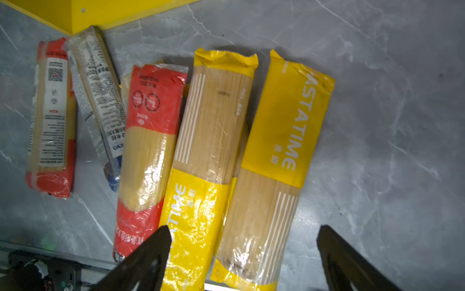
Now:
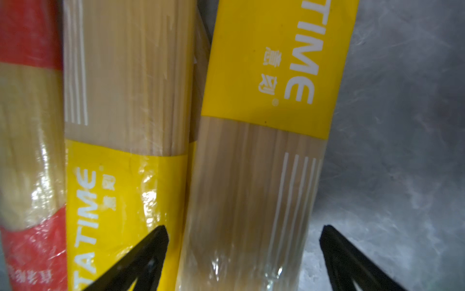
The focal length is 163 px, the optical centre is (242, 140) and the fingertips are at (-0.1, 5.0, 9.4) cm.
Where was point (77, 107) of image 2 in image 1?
[183, 154]
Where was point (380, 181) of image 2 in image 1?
[334, 215]
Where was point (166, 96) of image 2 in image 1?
[227, 156]
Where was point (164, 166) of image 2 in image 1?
[221, 189]
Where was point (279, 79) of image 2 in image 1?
[280, 158]
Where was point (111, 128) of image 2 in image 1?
[199, 167]
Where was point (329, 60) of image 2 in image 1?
[303, 151]
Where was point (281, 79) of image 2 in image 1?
[281, 158]
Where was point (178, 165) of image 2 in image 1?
[226, 189]
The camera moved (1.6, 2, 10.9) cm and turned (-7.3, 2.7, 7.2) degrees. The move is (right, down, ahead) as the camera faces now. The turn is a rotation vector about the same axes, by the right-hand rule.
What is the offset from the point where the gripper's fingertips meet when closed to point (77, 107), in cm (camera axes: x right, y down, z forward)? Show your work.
Same point in image 1: (183, 154)
Lens distortion: small
Corrected for the turn = (183, 154) rotated by (7.3, -2.7, -7.2) degrees = (175, 141)
Shift in x = 175 - 77 = 98 px
Pixels from centre = 175 - 242 = -67 px
Depth = (focal length × move right - pixels from centre × move ahead) / shift = (163 × 1.6 - (-67) × 10.9) / 98 = (260.8 - (-730.3)) / 98 = 991.1 / 98 = 10.1 cm
Right of the camera ≈ -10.3 cm
Down from the camera ≈ -1.9 cm
Offset = (right, down, depth) - fingertips = (-10.3, -1.9, 10.1) - (-0.1, 5.0, 9.4) = (-10.2, -6.9, 0.7) cm
If I closed now, would that point be between the fingertips? no
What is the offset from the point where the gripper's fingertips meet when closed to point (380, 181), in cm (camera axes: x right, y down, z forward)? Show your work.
Same point in image 1: (334, 215)
Lens distortion: small
Corrected for the turn = (334, 215) rotated by (7.3, -2.7, -7.2) degrees = (327, 179)
Shift in x = 327 - 380 = -53 px
Pixels from centre = 327 - 242 = 85 px
Depth = (focal length × move right - pixels from centre × move ahead) / shift = (163 × 1.6 - 85 × 10.9) / (-53) = (260.8 - 926.5) / (-53) = -665.7 / (-53) = 12.6 cm
Right of the camera ≈ 10.6 cm
Down from the camera ≈ 3.0 cm
Offset = (right, down, depth) - fingertips = (10.6, 3.0, 12.6) - (-0.1, 5.0, 9.4) = (10.7, -2.0, 3.2) cm
If I closed now, would that point be between the fingertips? no
